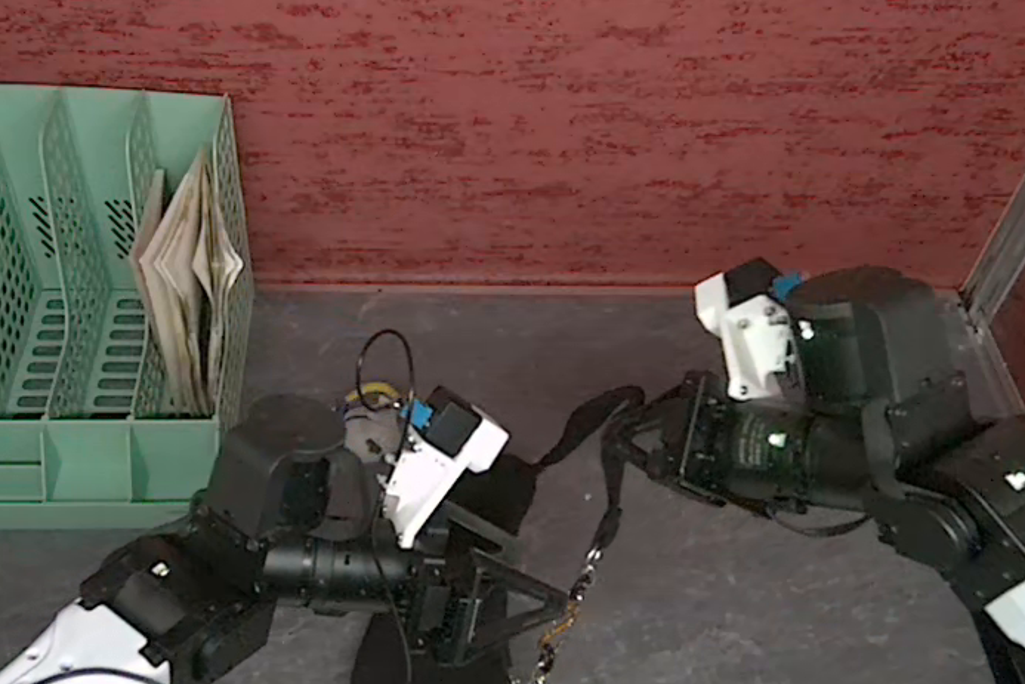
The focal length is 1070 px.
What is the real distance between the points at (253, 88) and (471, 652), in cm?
65.6
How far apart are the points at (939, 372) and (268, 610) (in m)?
0.362
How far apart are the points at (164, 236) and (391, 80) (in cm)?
27.7
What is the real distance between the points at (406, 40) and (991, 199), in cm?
67.0
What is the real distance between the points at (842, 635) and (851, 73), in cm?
54.0
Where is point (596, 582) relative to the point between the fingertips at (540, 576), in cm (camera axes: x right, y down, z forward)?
4.3, 1.1, 4.0
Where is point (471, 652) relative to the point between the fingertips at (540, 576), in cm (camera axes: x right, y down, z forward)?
-4.8, 3.3, -6.5
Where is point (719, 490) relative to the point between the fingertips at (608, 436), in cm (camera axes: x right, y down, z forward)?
4.9, 2.8, -8.6
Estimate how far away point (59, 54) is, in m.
1.031
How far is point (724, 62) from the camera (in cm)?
103.5
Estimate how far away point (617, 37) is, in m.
1.014
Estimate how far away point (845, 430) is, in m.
0.553
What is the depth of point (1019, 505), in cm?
46.5
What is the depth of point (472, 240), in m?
1.218
